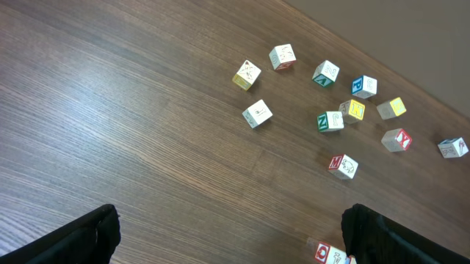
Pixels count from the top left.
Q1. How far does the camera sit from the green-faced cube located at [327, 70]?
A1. approx. 40.9 cm

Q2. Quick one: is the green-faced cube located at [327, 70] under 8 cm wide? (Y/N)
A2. Y

